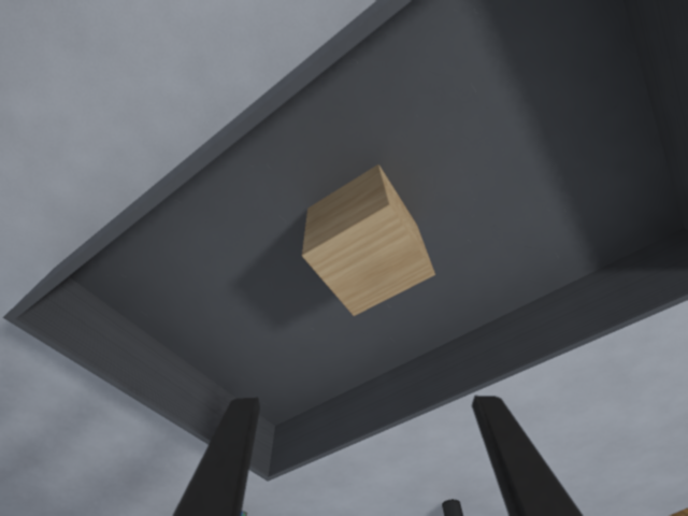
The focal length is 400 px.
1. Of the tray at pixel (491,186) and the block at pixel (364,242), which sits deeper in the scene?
The tray is further away.
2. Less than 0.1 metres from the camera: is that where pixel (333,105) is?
nope
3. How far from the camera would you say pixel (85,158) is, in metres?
0.200 metres, roughly.
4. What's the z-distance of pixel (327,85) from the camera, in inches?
Its depth is about 7.1 inches.
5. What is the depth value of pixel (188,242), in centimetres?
22.5 centimetres, roughly.
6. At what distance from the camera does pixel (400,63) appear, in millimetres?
177 millimetres or so.
